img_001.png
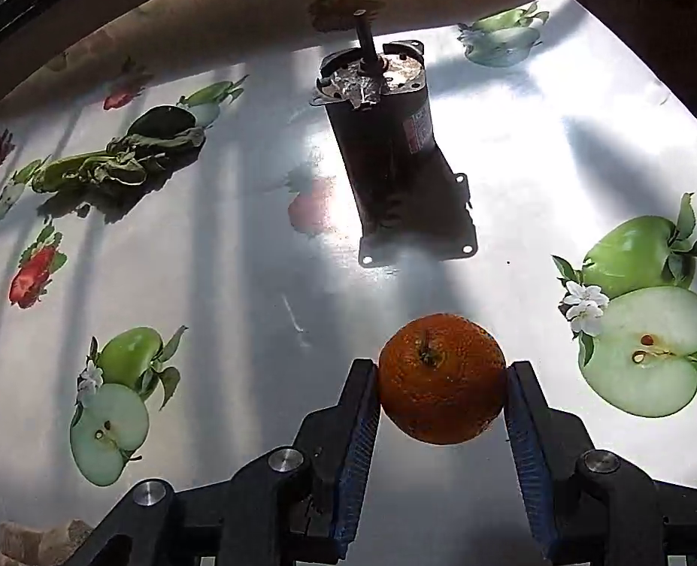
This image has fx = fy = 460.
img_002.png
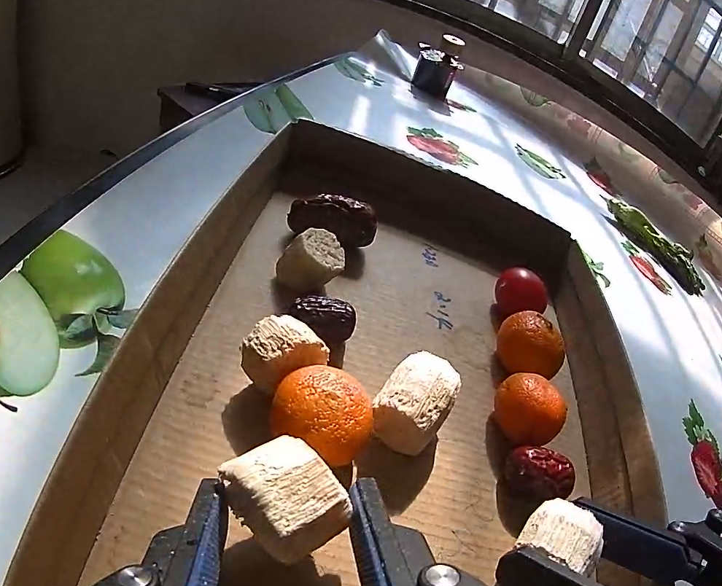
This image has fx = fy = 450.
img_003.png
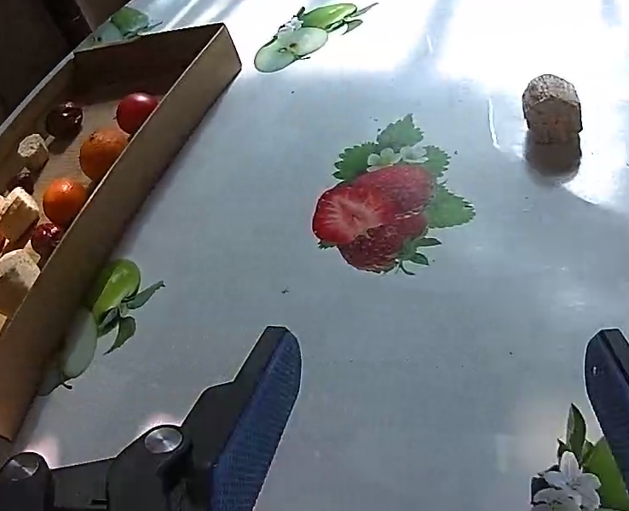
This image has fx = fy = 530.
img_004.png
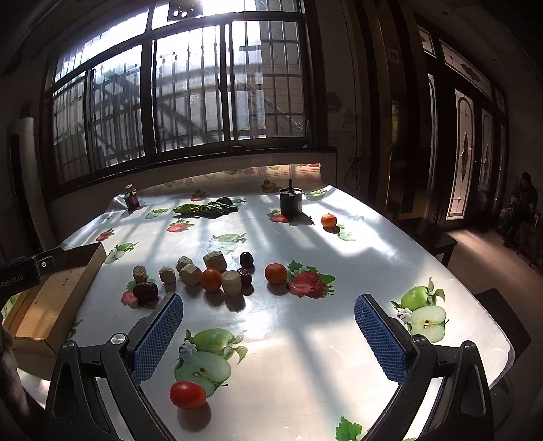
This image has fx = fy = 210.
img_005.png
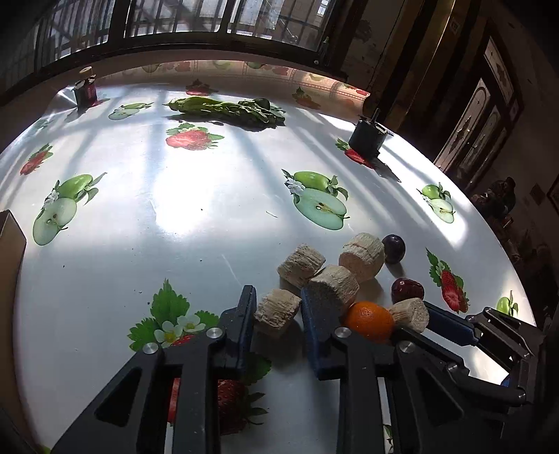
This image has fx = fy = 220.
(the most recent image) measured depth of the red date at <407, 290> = 14.7 centimetres
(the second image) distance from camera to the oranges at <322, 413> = 12.8 centimetres
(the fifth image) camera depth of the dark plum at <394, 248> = 17.3 centimetres
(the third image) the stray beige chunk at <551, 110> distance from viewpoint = 20.4 centimetres
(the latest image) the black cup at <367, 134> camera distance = 31.5 centimetres
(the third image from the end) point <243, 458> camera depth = 8.5 centimetres
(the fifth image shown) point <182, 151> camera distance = 20.9 centimetres
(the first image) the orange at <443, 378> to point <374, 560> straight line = 9.4 centimetres
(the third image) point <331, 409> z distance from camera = 18.5 centimetres
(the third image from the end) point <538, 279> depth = 18.3 centimetres
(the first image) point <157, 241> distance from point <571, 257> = 24.5 centimetres
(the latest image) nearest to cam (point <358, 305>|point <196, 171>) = point <358, 305>
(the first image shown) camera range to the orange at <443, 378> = 10.5 centimetres
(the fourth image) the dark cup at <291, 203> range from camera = 50.9 centimetres
